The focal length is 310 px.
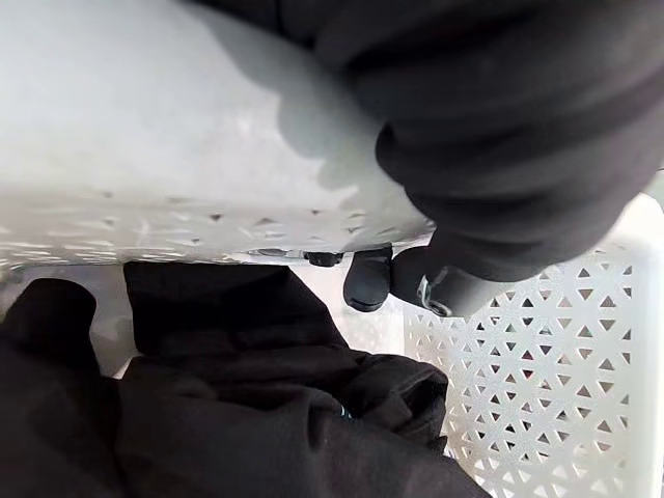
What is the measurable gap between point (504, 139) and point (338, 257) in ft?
0.297

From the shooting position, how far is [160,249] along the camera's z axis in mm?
106

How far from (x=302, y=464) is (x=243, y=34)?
0.336 ft

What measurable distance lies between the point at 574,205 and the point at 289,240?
0.077m

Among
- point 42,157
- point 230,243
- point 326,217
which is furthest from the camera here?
point 230,243

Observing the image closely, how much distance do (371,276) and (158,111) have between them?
9.9 cm

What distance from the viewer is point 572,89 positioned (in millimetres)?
43

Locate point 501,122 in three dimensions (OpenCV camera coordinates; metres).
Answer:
(0.025, -0.021, 0.049)

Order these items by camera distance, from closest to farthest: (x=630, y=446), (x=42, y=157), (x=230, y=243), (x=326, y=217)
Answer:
(x=42, y=157)
(x=326, y=217)
(x=230, y=243)
(x=630, y=446)

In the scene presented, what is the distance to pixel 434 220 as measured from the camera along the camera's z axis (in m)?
0.077

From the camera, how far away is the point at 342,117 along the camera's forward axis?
0.060 metres

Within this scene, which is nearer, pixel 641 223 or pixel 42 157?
pixel 42 157

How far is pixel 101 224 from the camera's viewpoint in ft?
0.253

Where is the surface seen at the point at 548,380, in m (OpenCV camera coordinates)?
(0.117, 0.068, 0.177)

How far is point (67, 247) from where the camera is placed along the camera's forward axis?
3.80 inches

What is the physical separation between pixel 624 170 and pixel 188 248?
4.53 inches

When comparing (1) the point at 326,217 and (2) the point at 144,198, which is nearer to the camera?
(2) the point at 144,198

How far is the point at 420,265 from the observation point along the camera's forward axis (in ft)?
0.368

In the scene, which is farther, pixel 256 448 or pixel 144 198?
pixel 256 448

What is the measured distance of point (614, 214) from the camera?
61 millimetres

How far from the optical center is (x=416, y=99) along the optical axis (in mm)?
51

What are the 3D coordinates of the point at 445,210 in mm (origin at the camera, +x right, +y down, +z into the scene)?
(24, -11, 71)

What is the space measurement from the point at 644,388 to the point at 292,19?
0.199 metres
